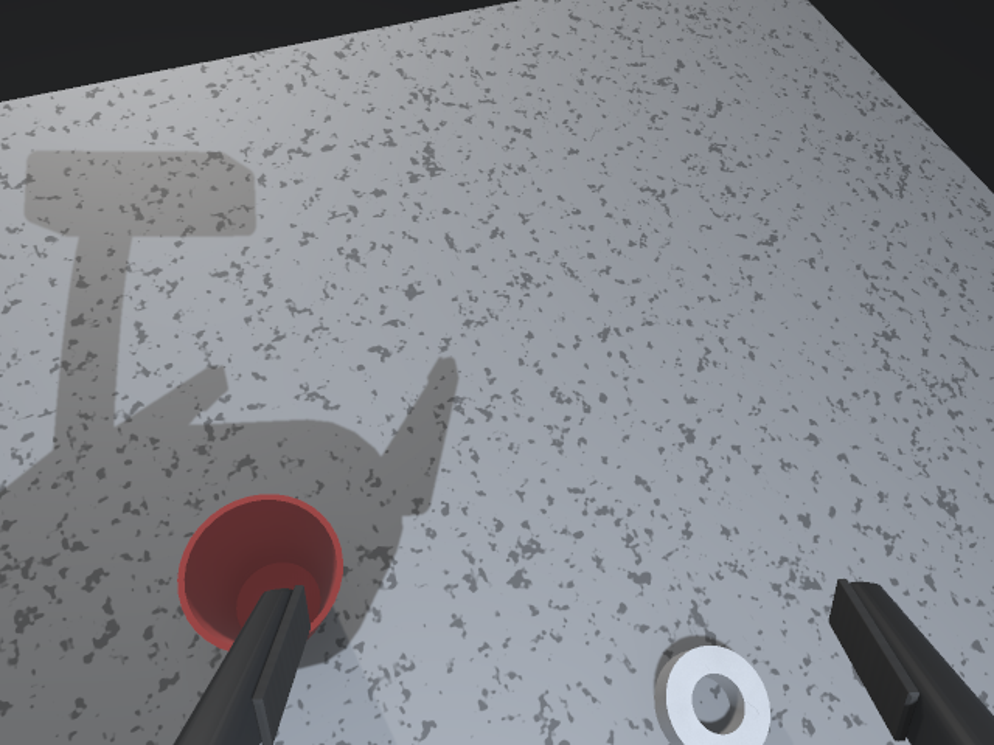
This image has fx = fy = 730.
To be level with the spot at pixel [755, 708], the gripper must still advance 200 mm.
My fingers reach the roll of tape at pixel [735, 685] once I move 125 mm to the right, 253 mm down and 210 mm forward.
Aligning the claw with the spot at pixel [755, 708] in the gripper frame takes 135 mm to the right and 261 mm down.
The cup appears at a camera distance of 412 mm.
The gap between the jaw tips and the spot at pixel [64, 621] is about 378 mm.
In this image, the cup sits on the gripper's left.
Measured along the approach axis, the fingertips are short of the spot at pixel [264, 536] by 219 mm.
